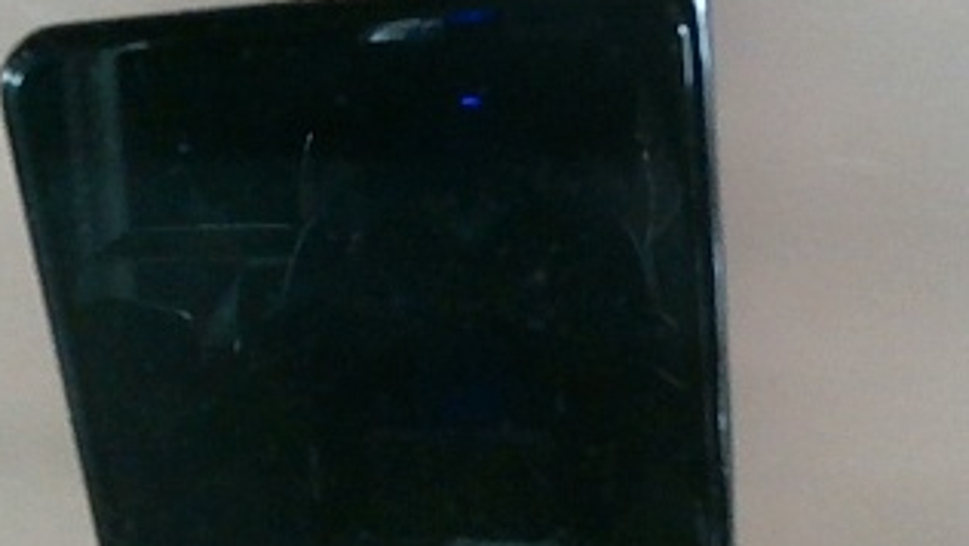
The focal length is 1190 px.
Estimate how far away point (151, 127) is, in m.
0.118
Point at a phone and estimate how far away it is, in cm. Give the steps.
Pixel: (378, 253)
Endpoints: (93, 500), (727, 466)
Span in pixels = √((727 − 93)² + (500 − 466)²) = 635 px
True span ≈ 6.9 cm
Depth = focal length × true span / span in pixels = 1190 × 6.9 / 635 = 12.9 cm
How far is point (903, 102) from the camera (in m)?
0.242
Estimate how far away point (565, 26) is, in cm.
11.3
